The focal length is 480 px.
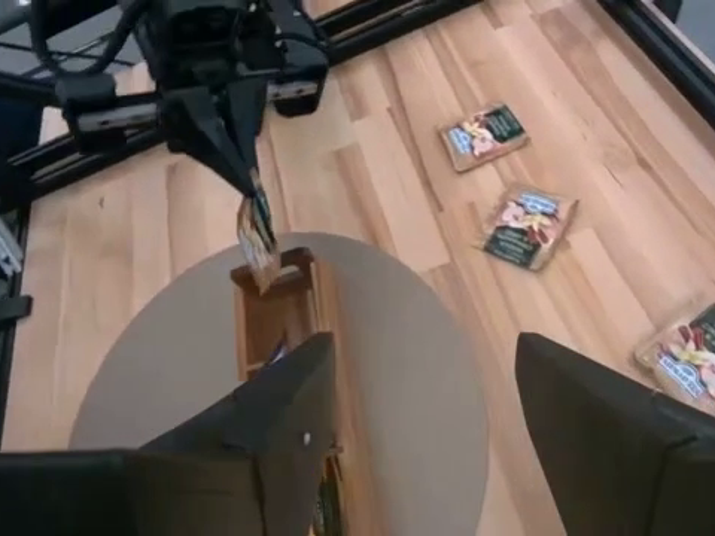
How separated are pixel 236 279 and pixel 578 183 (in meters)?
0.307

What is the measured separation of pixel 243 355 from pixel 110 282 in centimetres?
24.1

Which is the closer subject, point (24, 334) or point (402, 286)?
point (402, 286)

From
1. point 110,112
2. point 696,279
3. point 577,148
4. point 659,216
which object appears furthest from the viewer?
point 577,148

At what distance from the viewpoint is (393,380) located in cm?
38.8

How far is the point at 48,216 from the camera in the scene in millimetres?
627

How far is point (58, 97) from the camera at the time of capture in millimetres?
295

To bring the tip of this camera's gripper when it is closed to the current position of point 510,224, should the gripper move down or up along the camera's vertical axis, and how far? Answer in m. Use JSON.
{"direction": "up", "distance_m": 0.057}

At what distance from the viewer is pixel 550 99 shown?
46.6 centimetres

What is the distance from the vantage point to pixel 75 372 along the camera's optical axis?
496 mm

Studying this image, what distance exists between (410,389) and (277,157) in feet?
0.999

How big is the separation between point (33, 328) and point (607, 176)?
605 millimetres

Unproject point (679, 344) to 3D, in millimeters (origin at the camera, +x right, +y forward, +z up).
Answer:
(229, 328, -54)

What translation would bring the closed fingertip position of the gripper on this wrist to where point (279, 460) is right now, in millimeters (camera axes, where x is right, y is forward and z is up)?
(-27, -43, -7)

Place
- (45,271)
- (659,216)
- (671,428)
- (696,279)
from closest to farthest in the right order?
(671,428) → (696,279) → (659,216) → (45,271)

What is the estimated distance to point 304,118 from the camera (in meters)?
0.562

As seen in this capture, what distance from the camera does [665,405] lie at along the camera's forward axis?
6.8 cm

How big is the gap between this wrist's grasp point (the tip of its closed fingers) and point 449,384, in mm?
279

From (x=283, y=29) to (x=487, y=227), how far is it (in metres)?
0.343

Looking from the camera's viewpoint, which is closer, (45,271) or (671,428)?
(671,428)

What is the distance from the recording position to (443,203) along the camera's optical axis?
0.450m

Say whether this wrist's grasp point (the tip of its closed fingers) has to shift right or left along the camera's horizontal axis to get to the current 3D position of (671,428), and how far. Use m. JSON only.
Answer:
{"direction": "right", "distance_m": 0.025}

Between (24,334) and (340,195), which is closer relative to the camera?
(340,195)

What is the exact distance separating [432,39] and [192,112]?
0.346 m

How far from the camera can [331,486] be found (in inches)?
11.84

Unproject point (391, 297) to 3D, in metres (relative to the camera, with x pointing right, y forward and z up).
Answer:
(0.030, 0.423, -0.025)

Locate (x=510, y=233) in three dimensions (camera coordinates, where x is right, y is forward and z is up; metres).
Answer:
(0.132, 0.410, 0.030)
